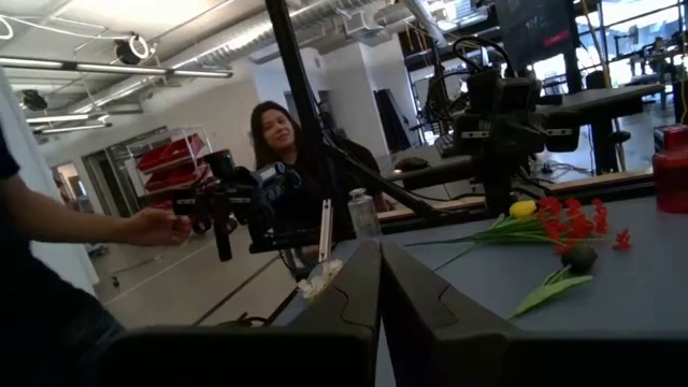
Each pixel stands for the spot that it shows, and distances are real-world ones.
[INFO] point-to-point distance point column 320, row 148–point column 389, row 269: 71.8 cm
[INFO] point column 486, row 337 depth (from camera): 4.2 cm
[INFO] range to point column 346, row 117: 551.4 cm
